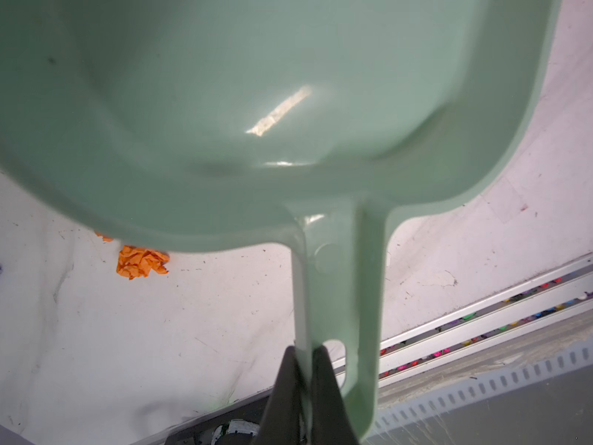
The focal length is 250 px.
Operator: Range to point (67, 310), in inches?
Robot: 9 in
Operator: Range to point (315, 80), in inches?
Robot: 3 in
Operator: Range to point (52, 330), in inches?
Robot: 10 in
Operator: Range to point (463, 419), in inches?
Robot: 11 in
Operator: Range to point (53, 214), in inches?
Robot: 8 in
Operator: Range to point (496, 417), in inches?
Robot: 11 in
